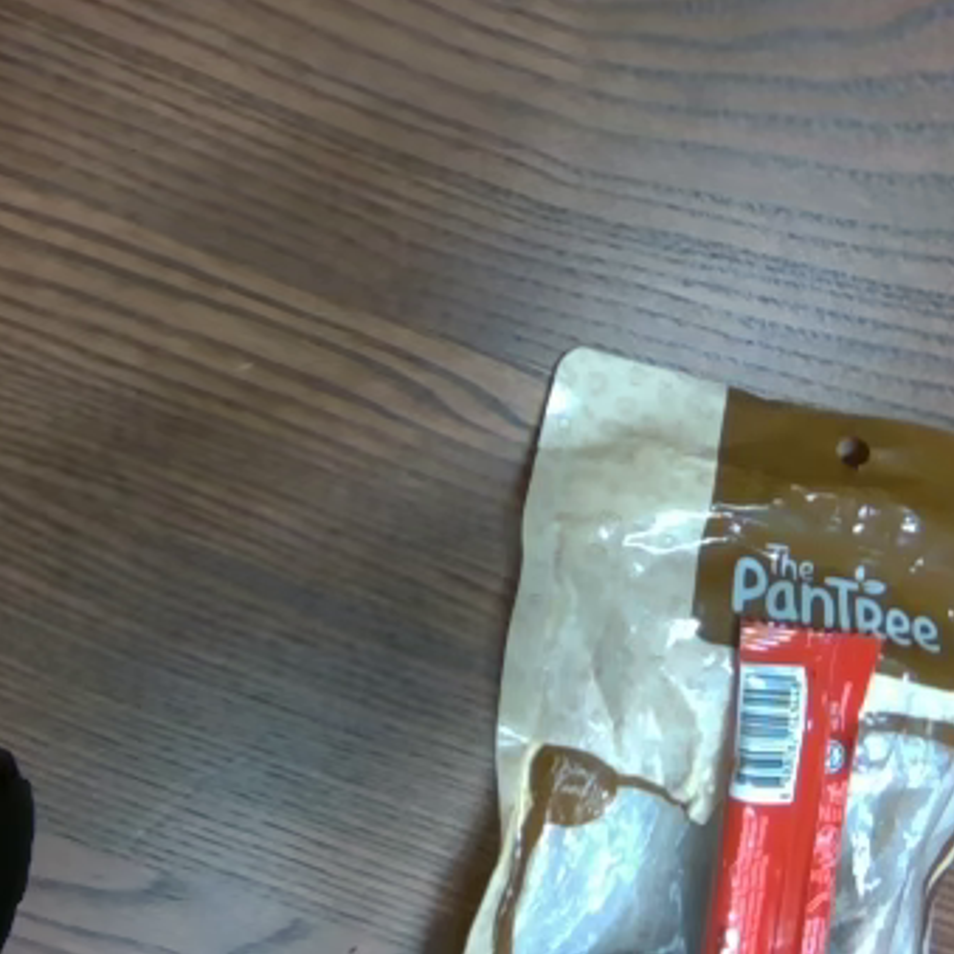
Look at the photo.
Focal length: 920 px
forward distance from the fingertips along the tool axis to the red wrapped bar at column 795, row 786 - 8.9cm
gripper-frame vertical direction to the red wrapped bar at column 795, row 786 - down
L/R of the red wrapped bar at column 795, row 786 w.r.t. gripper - right
